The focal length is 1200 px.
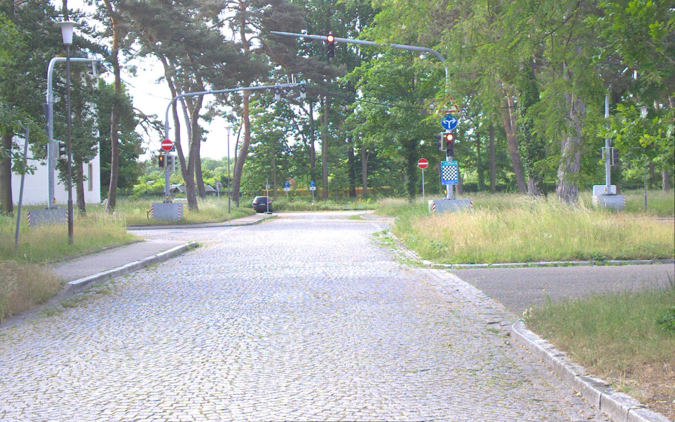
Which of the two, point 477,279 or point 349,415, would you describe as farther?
point 477,279

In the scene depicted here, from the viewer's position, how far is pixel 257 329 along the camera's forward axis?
13.3 meters

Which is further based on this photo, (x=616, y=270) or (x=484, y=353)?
(x=616, y=270)

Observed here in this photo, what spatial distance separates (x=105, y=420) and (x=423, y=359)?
3704 mm

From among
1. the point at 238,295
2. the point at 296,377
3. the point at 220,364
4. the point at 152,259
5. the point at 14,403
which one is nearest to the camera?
the point at 14,403

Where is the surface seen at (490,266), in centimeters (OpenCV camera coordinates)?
(310, 117, 2410)

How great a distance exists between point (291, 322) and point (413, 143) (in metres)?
60.4

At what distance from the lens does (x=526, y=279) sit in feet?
64.9

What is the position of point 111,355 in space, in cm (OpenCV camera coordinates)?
(-214, 141, 1153)

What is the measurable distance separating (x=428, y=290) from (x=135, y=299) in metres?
4.47

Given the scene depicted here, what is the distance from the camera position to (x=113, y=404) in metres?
8.74

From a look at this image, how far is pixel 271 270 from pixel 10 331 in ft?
29.8

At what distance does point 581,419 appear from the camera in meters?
8.33

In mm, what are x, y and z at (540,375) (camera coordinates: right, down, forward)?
(1787, 1460, 10496)

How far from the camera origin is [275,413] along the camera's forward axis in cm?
829

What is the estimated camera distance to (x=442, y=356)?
11.2 m

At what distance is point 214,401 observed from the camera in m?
8.76

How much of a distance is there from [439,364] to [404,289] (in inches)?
307

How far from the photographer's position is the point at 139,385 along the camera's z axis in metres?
9.62

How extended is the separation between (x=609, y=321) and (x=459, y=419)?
368cm

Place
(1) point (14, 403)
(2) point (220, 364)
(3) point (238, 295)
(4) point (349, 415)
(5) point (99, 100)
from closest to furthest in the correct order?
(4) point (349, 415) < (1) point (14, 403) < (2) point (220, 364) < (3) point (238, 295) < (5) point (99, 100)

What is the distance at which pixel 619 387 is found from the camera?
8954 mm
